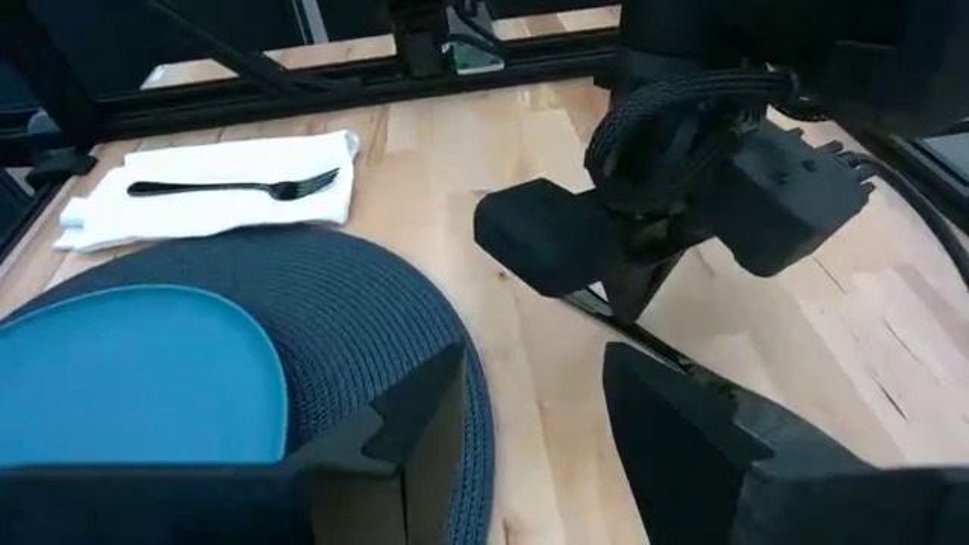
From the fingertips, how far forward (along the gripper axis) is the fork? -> about 324 millimeters
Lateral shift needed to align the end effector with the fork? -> 180 millimeters left
